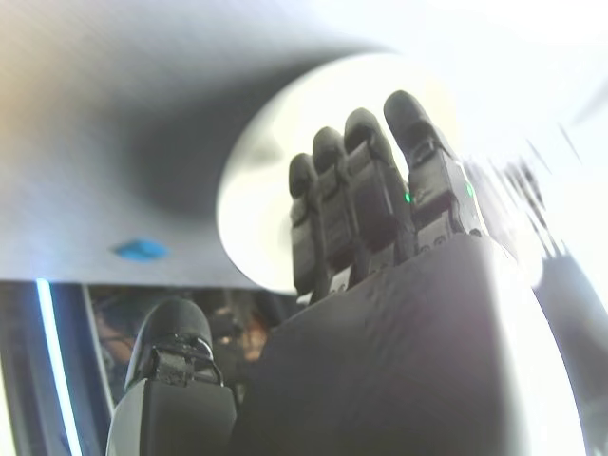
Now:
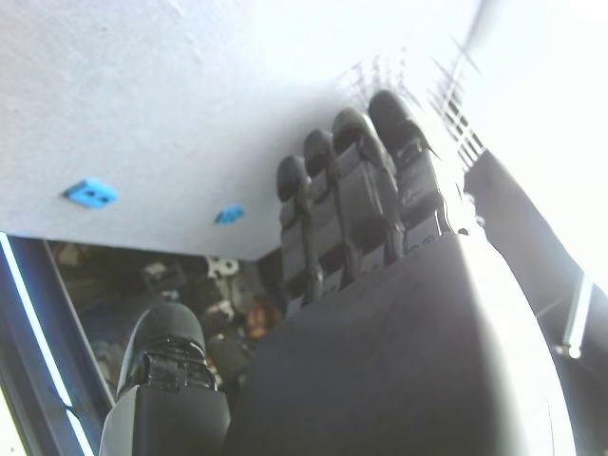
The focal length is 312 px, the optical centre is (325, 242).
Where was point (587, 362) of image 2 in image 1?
out of view
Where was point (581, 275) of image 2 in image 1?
out of view
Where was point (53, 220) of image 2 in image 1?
[95, 269]
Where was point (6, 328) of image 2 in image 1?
[24, 349]
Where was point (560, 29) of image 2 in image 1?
out of view
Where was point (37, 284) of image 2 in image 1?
[63, 299]
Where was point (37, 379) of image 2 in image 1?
[47, 408]
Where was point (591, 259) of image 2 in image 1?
out of view
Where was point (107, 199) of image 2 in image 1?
[156, 255]
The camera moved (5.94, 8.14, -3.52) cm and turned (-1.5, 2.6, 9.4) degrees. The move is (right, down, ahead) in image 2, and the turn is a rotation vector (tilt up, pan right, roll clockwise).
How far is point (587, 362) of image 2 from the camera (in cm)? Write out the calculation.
Match in image 1: out of view, so can't triangulate
Depth ≈ 64.2 cm
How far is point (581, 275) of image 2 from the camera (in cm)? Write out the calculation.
Match in image 1: out of view, so can't triangulate
Depth ≈ 59.8 cm
